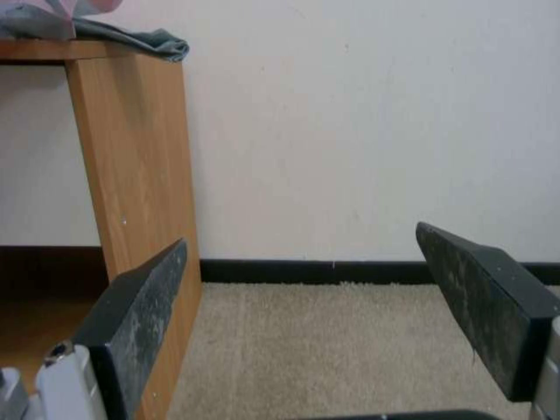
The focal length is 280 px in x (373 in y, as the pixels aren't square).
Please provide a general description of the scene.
The scene shows a carpeted floor meeting a plain white wall with a black baseboard. A wooden piece of furniture stands on the left, with a greyish cloth and a pink item on top. Two dark gripper fingers extend into view from the left and right sides.
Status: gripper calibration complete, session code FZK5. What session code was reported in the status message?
FZK5
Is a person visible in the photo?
No, there is no person visible in the photo.
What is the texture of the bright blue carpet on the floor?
The carpet is beige, not blue.
Say the depth of pixel (253, 349). [meters] A rough figure will do. Tell me briefly.
Pixel (253, 349) is at a depth of 0.61m.
